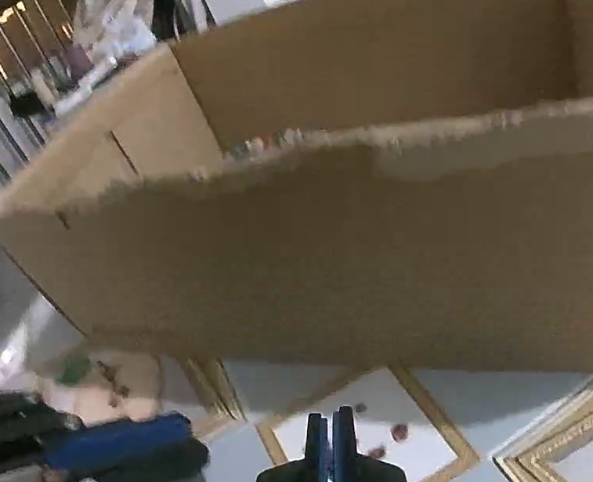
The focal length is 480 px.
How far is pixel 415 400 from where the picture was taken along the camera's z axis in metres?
0.18

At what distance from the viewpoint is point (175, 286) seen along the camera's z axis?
0.652 feet

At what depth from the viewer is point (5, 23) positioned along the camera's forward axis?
2.14m

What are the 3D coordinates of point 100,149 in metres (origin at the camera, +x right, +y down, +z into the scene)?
(-0.130, -0.064, 0.301)

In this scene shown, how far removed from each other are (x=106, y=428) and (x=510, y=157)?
0.17 m

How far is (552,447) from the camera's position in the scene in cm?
14.2

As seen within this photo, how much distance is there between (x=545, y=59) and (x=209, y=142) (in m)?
0.27

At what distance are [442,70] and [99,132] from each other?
0.771ft

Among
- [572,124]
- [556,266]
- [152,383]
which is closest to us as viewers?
[572,124]

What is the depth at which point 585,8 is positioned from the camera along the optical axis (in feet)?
0.59

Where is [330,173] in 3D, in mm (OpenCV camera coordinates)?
(9, -19, 131)

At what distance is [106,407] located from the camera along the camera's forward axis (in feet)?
0.80

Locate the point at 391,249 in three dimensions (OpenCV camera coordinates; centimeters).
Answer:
(2.9, 0.2, 14.6)

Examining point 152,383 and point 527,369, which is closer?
point 527,369

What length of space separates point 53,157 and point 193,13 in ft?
6.39

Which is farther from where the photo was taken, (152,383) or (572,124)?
(152,383)

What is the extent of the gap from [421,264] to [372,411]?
7.2cm

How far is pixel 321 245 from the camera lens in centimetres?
15.4

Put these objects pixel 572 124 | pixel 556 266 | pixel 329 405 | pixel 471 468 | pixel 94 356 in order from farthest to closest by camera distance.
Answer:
pixel 94 356
pixel 329 405
pixel 471 468
pixel 556 266
pixel 572 124

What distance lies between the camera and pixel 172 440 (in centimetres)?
17.5

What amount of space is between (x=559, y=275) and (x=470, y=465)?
75mm

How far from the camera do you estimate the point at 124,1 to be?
182.6cm

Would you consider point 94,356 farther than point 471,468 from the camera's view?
Yes
